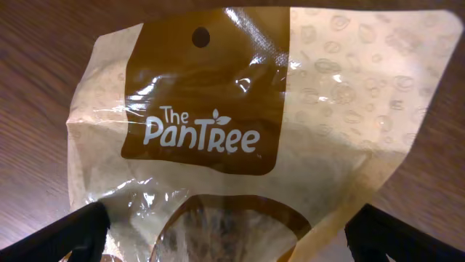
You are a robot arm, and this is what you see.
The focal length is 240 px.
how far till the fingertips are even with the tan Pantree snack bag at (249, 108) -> Approximately 35 millimeters.
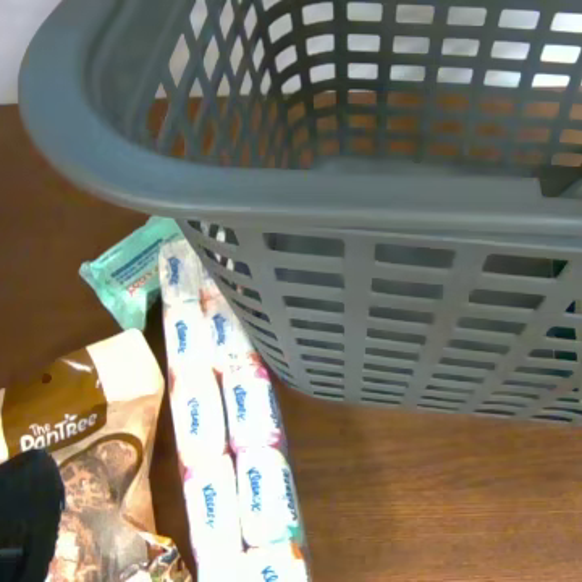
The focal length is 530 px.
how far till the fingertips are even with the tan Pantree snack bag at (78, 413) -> Approximately 213 millimeters.
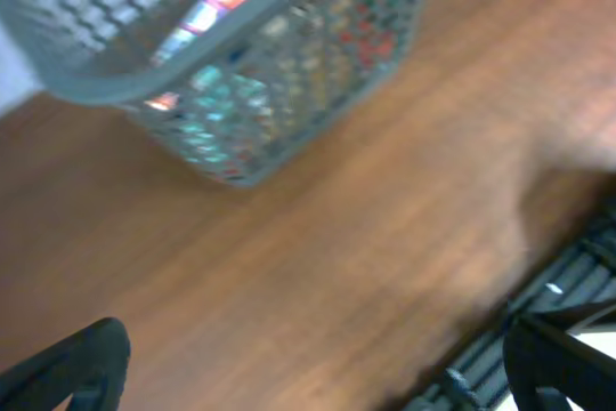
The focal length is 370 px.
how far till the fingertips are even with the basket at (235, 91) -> Approximately 270 millimeters.
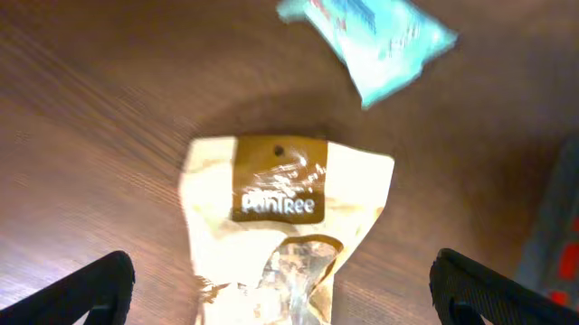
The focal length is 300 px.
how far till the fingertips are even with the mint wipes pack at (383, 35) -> Approximately 181 millimeters.
